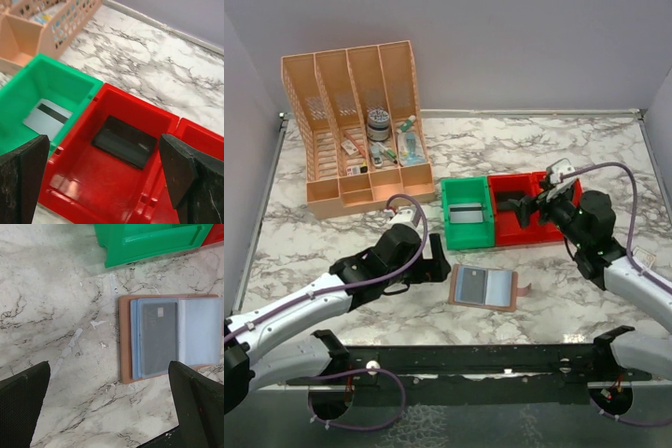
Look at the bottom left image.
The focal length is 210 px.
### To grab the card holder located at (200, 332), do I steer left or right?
right

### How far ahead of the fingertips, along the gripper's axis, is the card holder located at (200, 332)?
It's 3.9 in.

